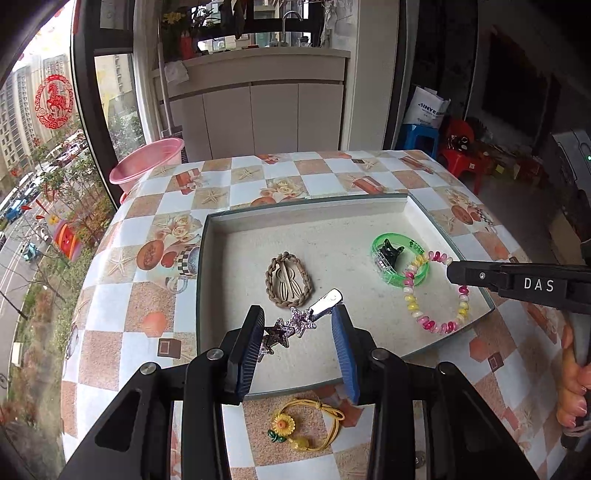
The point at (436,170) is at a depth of 45cm.
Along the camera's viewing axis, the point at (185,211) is 32cm out.
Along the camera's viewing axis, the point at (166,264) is 25cm out.
